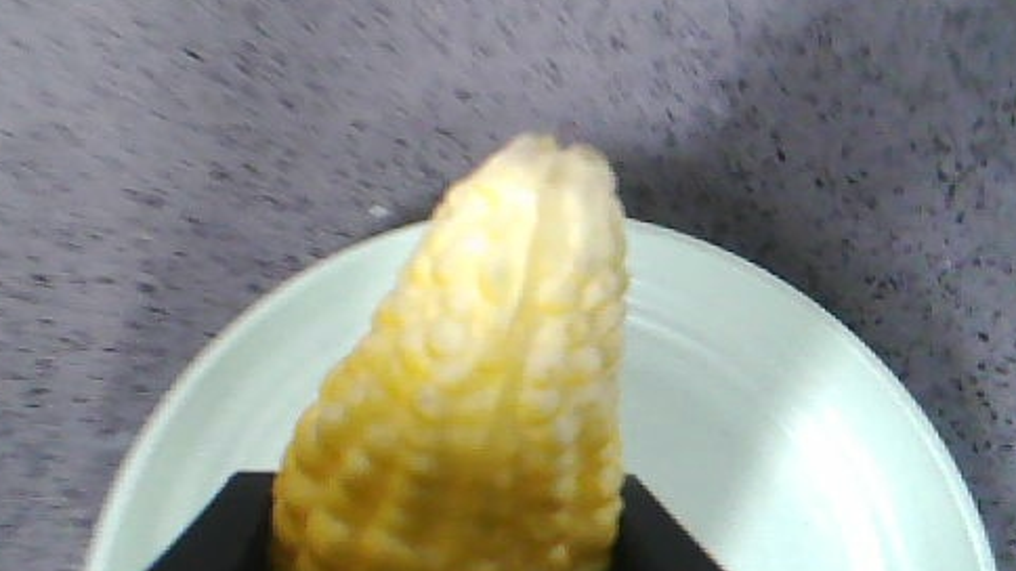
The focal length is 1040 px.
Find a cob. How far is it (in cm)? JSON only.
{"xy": [446, 513], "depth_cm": 9.6}
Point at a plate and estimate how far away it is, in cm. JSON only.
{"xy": [786, 448], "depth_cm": 23.8}
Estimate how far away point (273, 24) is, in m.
0.263
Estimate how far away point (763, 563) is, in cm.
24.4
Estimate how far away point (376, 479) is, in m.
0.098
